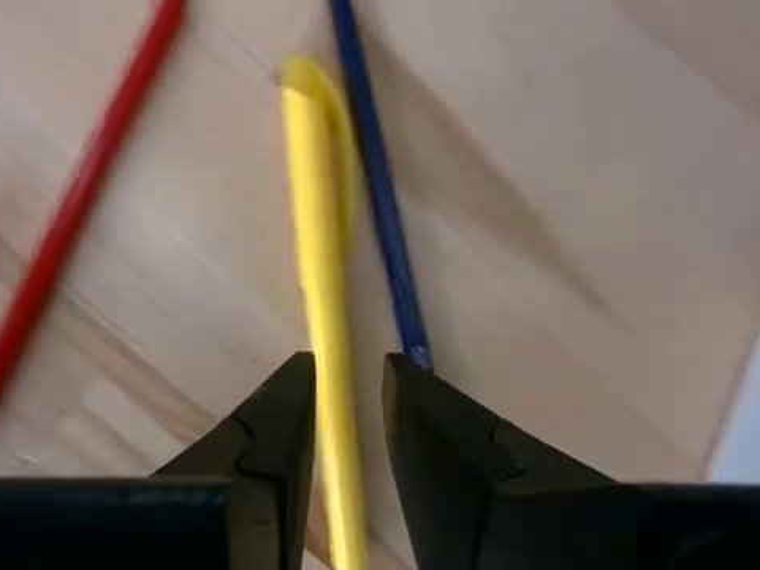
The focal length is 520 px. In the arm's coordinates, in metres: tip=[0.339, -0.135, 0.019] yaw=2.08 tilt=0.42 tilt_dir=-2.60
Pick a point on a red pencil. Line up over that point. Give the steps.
Red pencil: at (10, 339)
Spot straight below the gripper: (350, 368)
Offset right in the image: about -0.094 m
Offset up in the image: about 0.008 m
Image right, in the arm's axes = (cos(yaw), sin(yaw)) = (cos(2.08), sin(2.08)) = (-0.487, 0.873)
Image up, in the arm's axes = (-sin(yaw), cos(yaw)) = (-0.873, -0.487)
Move = offset right * image right + offset up * image up = -0.094 * (-0.487, 0.873) + 0.008 * (-0.873, -0.487) = (0.039, -0.086) m
New position = tip + move = (0.339, -0.135) + (0.039, -0.086) = (0.378, -0.221) m
Distance to move = sqrt(0.039^2 + (-0.086)^2) = 0.094 m
Lined up already (within 0.02 m)? 0.094 >= 0.02, so no
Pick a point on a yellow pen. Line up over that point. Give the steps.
Yellow pen: at (319, 127)
Spot straight below the gripper: (350, 368)
Offset right in the image: about -0.008 m
Offset up in the image: about 0.064 m
Image right, in the arm's axes = (cos(yaw), sin(yaw)) = (cos(2.08), sin(2.08)) = (-0.487, 0.873)
Image up, in the arm's axes = (-sin(yaw), cos(yaw)) = (-0.873, -0.487)
Move = offset right * image right + offset up * image up = -0.008 * (-0.487, 0.873) + 0.064 * (-0.873, -0.487) = (-0.052, -0.038) m
New position = tip + move = (0.339, -0.135) + (-0.052, -0.038) = (0.287, -0.173) m
Distance to move = sqrt((-0.052)^2 + (-0.038)^2) = 0.064 m
Lined up already (within 0.02 m)? 0.064 >= 0.02, so no
